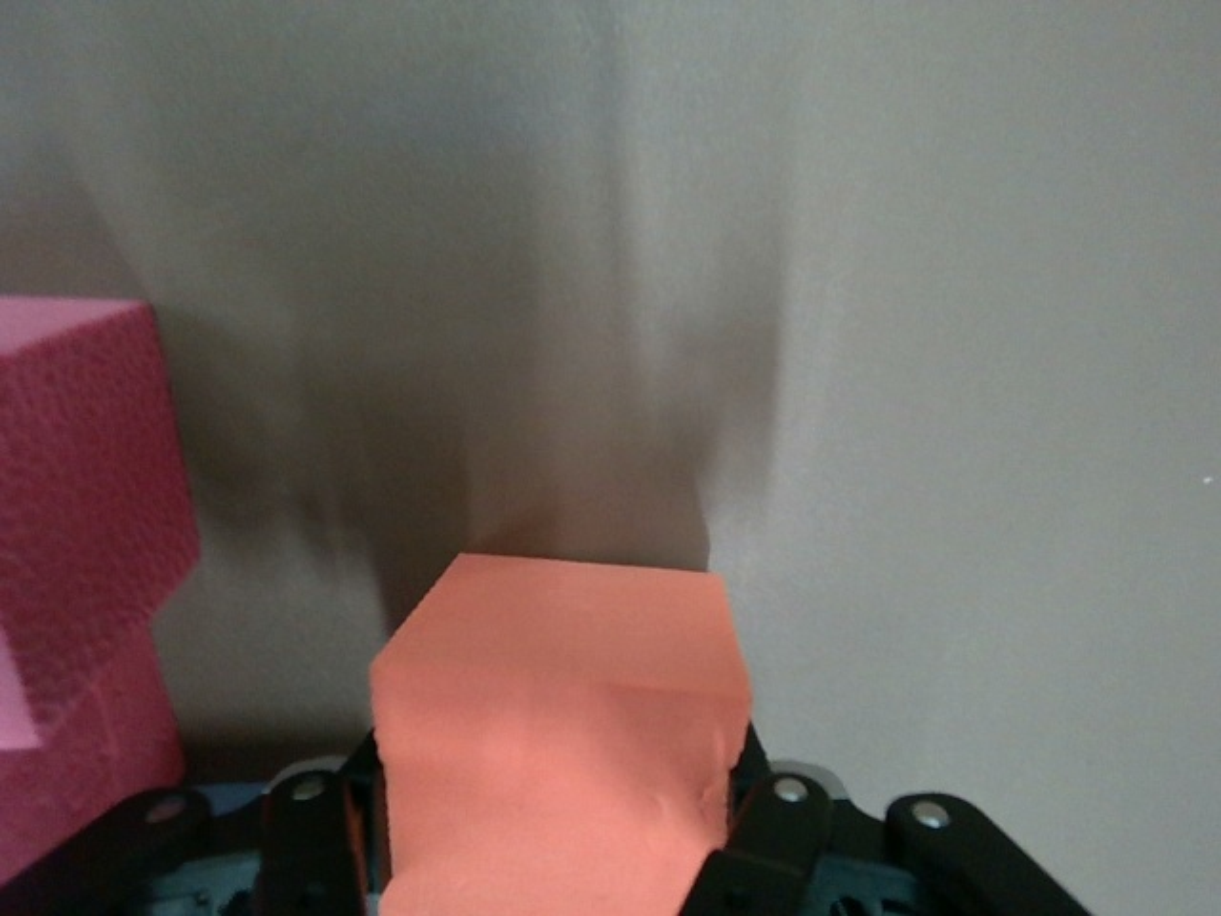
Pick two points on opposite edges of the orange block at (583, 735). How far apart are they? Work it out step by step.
True size: about 5.9 cm
Edge pixels: (376, 735), (745, 735)
Size in pixels = 745 - 376 = 369 px
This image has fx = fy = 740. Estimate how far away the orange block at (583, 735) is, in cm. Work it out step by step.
Depth = focal length * true size / size in pixels = 740 * 5.9 / 369 = 11.8 cm
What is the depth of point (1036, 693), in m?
0.204
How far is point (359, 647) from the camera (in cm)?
18.0
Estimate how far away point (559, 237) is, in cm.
14.8
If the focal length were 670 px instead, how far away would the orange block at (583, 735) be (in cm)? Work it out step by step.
Depth = focal length * true size / size in pixels = 670 * 5.9 / 369 = 10.7 cm
